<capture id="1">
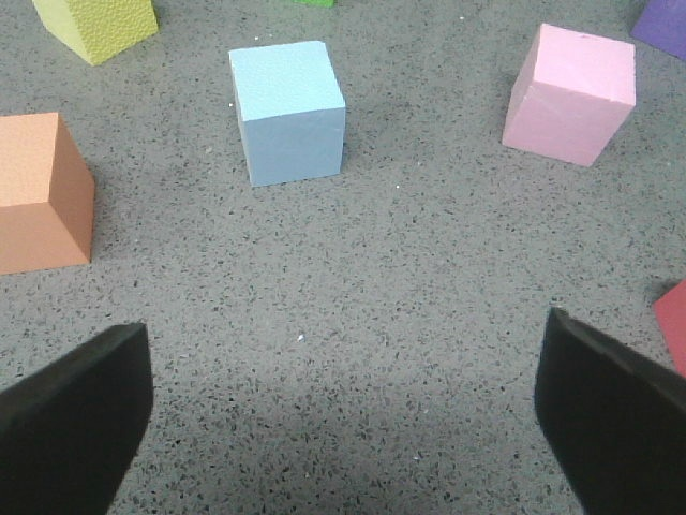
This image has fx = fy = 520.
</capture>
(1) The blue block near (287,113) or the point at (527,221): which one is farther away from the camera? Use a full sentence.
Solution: Depth comparison of the blue block near (287,113) and the point at (527,221): the farther is the point at (527,221).
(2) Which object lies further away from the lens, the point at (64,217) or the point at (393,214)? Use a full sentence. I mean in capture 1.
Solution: In terms of distance to the camera, between the point at (64,217) and the point at (393,214) the larger belongs to the point at (393,214).
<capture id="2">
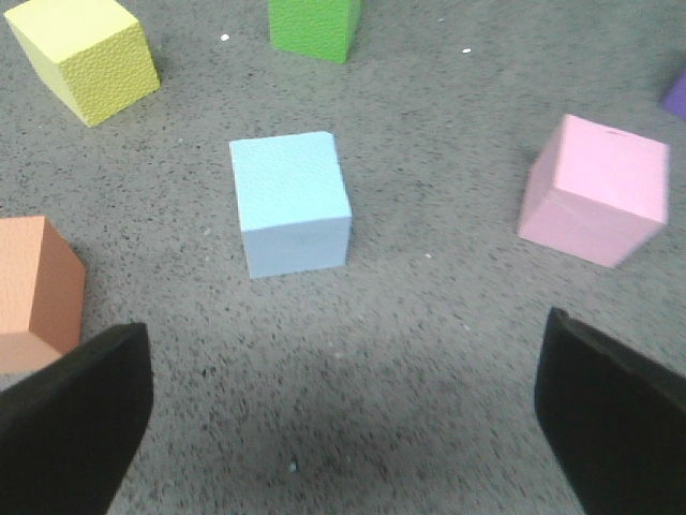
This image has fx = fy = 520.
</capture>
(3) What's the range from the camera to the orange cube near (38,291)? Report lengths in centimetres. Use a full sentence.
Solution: The camera depth at the orange cube near (38,291) is 25.0 cm.
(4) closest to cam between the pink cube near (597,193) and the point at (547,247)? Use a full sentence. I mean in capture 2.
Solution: In the depth comparison of the pink cube near (597,193) and the point at (547,247), the closer one is the pink cube near (597,193).
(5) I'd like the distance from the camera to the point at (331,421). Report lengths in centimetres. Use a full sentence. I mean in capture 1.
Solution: The distance from the camera to the point at (331,421) is 26.5 cm.
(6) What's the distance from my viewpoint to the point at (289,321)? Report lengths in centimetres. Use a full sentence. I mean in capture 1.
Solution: The range from the camera to the point at (289,321) is 29.2 cm.
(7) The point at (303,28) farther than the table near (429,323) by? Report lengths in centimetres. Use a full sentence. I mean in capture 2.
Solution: How much farther the point at (303,28) is than the table near (429,323) from the camera: 8.0 cm.
